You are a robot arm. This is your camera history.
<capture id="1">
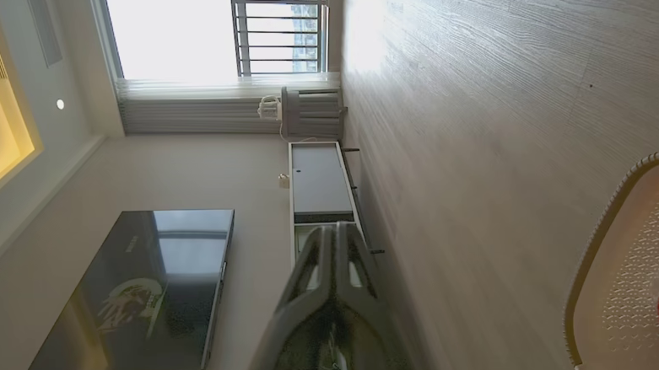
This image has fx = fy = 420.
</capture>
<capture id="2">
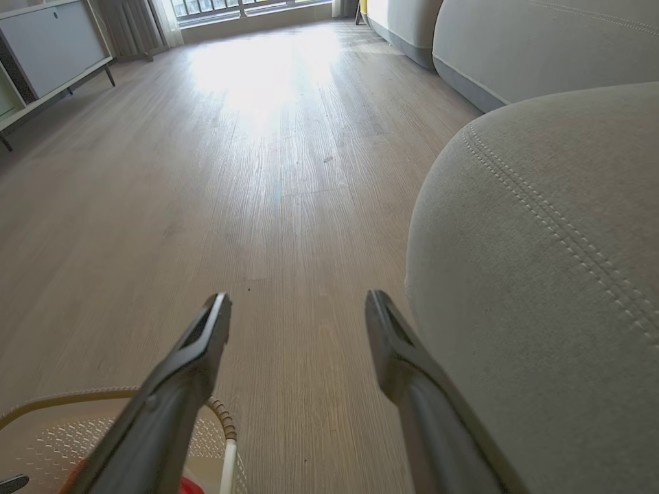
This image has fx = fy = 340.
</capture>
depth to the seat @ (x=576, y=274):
0.19m
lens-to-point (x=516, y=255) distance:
0.23m
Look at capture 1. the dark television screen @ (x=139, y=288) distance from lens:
2.22m
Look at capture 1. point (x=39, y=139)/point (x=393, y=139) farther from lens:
Point (x=39, y=139)
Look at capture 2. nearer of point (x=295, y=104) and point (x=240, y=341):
Point (x=240, y=341)
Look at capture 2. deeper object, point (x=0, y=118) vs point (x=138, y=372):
Point (x=0, y=118)
